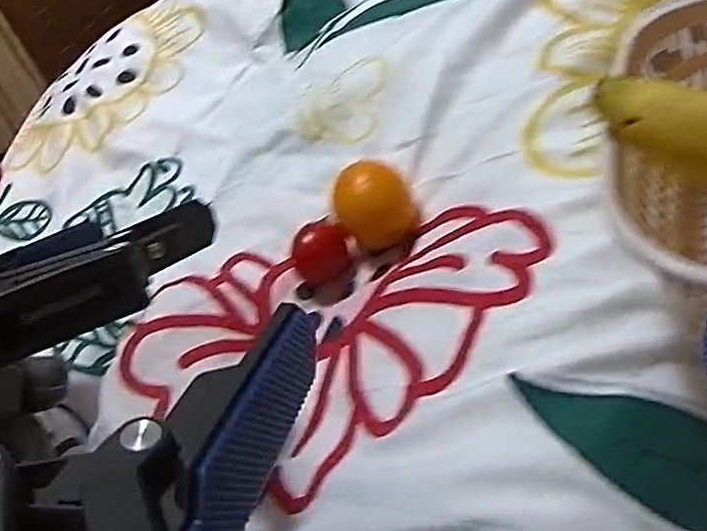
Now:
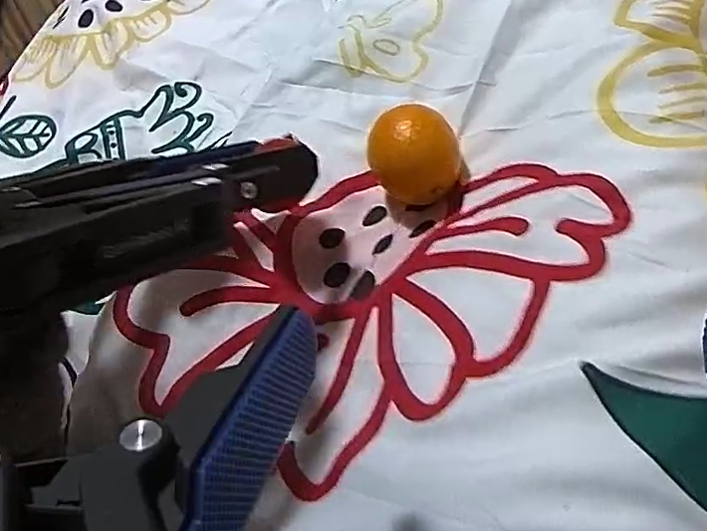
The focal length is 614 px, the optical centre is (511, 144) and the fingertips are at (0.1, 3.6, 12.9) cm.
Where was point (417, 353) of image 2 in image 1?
[379, 379]
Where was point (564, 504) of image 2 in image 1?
[499, 494]
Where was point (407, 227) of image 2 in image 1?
[368, 272]
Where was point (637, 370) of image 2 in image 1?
[559, 375]
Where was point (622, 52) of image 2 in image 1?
[544, 94]
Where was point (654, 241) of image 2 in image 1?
[575, 263]
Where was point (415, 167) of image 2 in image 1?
[372, 216]
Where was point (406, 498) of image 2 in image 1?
[372, 500]
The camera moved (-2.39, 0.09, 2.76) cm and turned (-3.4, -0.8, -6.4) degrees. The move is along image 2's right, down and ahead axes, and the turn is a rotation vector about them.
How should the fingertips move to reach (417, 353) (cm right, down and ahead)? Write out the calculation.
In image 1: (379, 379)
Lens distortion: too large to triangulate
Depth: about 18.6 cm
Right of the camera: about -3.0 cm
Down from the camera: about 6.7 cm
Offset = (right, down, depth) - fingertips = (-3.0, 6.7, 18.6) - (0.1, 3.6, 12.9) = (-3.1, 3.1, 5.7) cm
Between the fingers? no
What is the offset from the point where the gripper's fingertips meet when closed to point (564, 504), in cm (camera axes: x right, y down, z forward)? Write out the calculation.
In image 1: (499, 494)
Lens distortion: too large to triangulate
Depth: about 12.9 cm
Right of the camera: about 1.3 cm
Down from the camera: about 8.7 cm
Offset = (right, down, depth) - fingertips = (1.3, 8.7, 12.9) - (0.1, 3.6, 12.9) = (1.2, 5.1, 0.0) cm
Between the fingers? no
